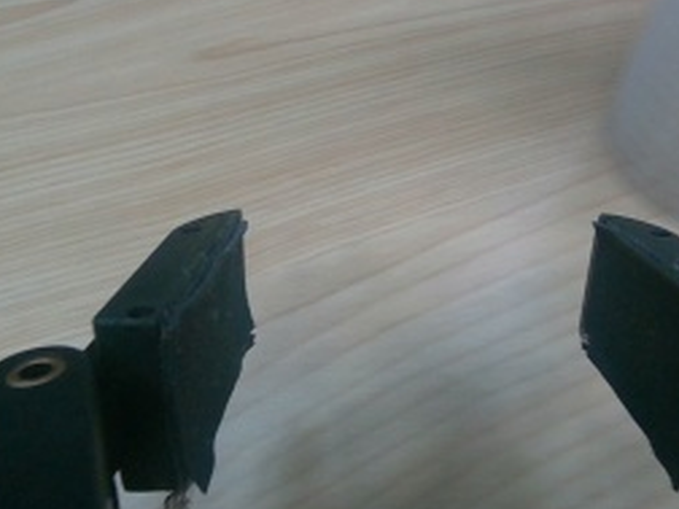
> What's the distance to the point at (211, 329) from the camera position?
8.2 cm
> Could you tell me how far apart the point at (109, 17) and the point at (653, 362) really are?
21.1 cm
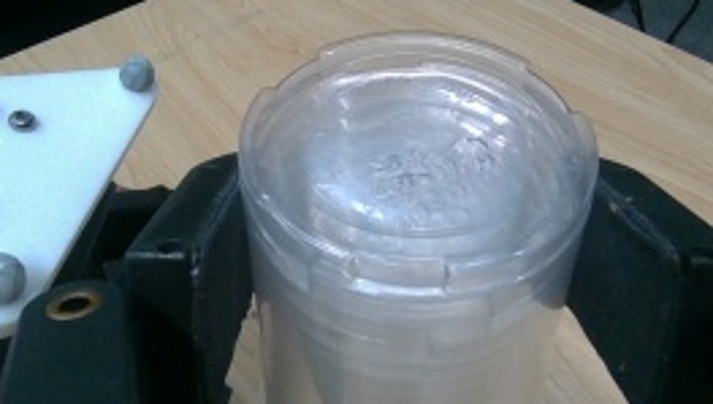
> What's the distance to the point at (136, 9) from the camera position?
46.0 cm
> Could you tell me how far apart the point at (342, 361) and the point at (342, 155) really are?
2.9 cm
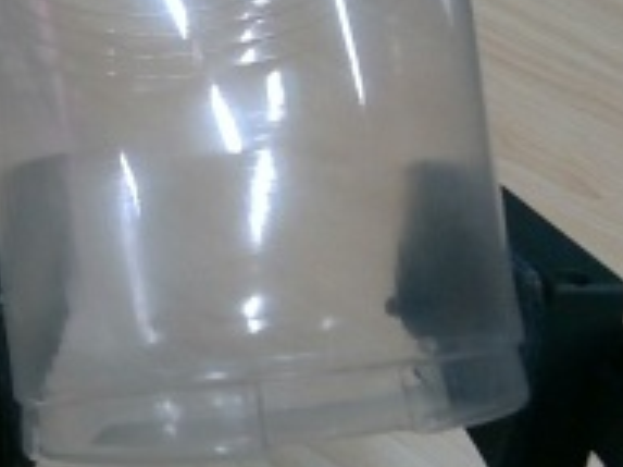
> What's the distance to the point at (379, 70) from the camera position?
8.0 cm
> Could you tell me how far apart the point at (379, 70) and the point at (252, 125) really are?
1.6 cm
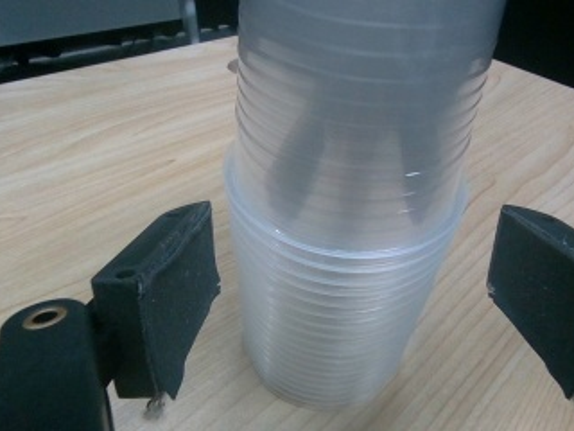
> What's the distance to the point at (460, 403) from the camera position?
15.3 cm
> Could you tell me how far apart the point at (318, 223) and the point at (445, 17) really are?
4.9 cm
